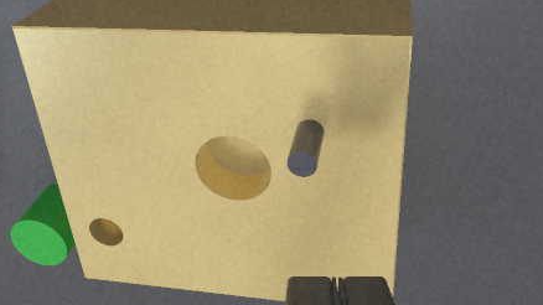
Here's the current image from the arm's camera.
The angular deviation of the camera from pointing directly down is 36 deg.
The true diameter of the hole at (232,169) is 24 mm.
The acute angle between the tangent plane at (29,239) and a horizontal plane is 0 deg.
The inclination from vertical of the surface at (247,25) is 0 deg.
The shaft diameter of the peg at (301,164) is 8 mm.
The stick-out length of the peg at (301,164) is 16 mm.
